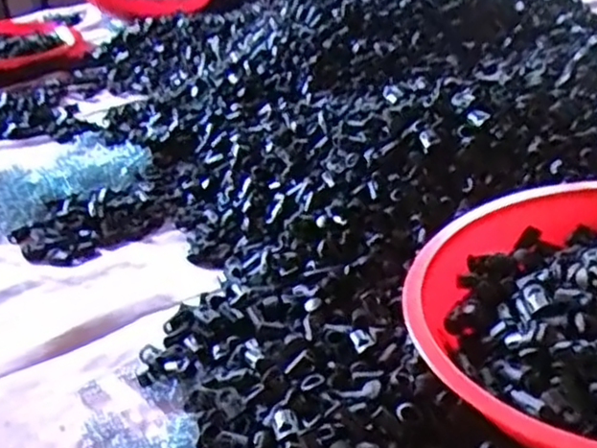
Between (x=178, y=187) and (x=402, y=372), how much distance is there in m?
0.36

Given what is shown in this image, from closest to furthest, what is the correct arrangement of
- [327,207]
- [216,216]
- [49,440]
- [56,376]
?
[49,440]
[56,376]
[327,207]
[216,216]

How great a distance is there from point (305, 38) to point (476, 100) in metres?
0.26

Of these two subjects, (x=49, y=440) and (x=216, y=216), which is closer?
(x=49, y=440)

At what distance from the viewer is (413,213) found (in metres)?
0.56

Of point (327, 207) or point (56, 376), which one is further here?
point (327, 207)

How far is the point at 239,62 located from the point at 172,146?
130 mm

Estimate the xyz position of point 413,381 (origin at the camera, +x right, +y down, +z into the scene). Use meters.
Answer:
(0.064, 0.088, 0.414)

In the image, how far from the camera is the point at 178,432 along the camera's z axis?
448mm

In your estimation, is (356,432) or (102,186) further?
(102,186)

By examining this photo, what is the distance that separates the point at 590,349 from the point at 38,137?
2.169 feet

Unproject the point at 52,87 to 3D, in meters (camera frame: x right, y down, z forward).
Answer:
(-0.334, -0.184, 0.967)

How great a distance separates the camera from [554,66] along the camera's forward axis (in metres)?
0.67

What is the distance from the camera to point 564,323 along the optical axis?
0.42 m

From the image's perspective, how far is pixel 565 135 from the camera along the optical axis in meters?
0.57

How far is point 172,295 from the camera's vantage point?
57.3 cm

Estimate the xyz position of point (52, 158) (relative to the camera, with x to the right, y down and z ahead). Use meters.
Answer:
(-0.274, -0.072, 0.796)

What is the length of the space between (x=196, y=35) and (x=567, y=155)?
62.7 centimetres

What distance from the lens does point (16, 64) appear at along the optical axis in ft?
3.34

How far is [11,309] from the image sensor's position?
0.57 metres

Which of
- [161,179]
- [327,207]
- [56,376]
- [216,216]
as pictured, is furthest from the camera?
[161,179]

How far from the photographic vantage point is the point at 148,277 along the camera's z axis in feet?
1.98

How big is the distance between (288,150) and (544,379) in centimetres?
33.8
